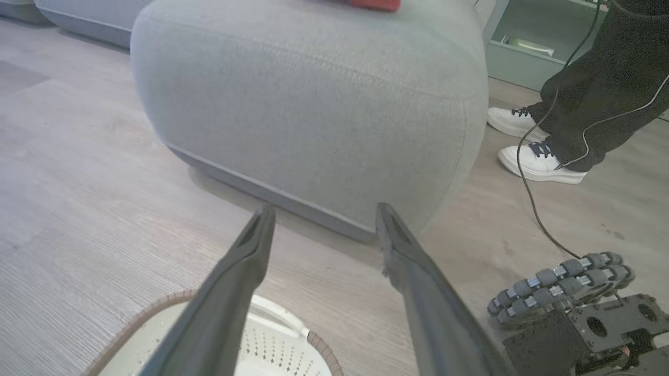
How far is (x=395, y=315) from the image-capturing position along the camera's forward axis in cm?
42.3

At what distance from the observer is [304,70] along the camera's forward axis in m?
0.298

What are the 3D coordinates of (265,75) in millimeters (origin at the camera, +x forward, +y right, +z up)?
(315, -83, 129)

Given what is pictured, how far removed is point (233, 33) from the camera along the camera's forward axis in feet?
1.046

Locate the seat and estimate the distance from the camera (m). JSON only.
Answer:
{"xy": [313, 104], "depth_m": 0.308}

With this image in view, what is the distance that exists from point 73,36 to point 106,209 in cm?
116.1

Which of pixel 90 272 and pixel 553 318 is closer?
pixel 553 318

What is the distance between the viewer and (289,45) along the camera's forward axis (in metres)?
0.302

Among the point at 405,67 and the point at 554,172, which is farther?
the point at 554,172

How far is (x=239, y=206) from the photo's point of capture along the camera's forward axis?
54.3 cm

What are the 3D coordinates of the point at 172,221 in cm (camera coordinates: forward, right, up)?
(49.8, -31.2, -8.1)

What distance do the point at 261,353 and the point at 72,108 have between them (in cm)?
88.0

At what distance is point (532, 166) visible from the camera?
2.404 feet

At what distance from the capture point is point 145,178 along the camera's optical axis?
0.566 m

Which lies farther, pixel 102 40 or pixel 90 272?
pixel 102 40

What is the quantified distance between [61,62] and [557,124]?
1700 mm

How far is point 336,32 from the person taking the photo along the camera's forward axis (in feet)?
1.016

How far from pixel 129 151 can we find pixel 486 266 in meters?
0.859
